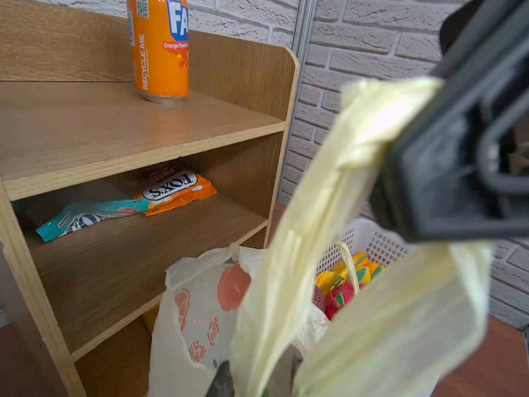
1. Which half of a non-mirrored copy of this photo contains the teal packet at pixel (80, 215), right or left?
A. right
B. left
B
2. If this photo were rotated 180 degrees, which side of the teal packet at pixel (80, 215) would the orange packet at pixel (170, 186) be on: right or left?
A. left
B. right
A
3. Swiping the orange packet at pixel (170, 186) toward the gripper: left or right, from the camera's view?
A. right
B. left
A
